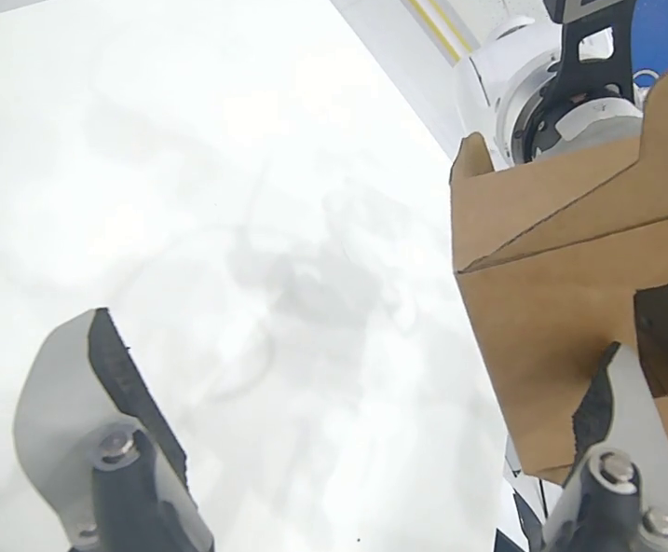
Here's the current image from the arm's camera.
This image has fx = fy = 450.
Question: Give me the range from the camera to the carton at (597, 241).
Answer: about 4.1 in

Question: Taking depth into account, what's the distance between the carton at (597, 241) and pixel (307, 267)?
Answer: about 12.4 in

Question: Let me know how far beyond pixel (137, 472) pixel (373, 195) sits along the viewing direction.
Answer: about 17.7 in

Question: Let me know the depth of pixel (147, 378).
Answer: about 10.8 in

Question: How much distance lies between pixel (373, 195) and pixel (249, 98), point to point?
Answer: about 6.5 in

Question: I'd like to know how much farther pixel (411, 18) is than pixel (165, 377) from where the camera is.
Answer: about 94.0 in

Question: From where this photo was taken, how far away is pixel (307, 267)?
Answer: about 16.0 in

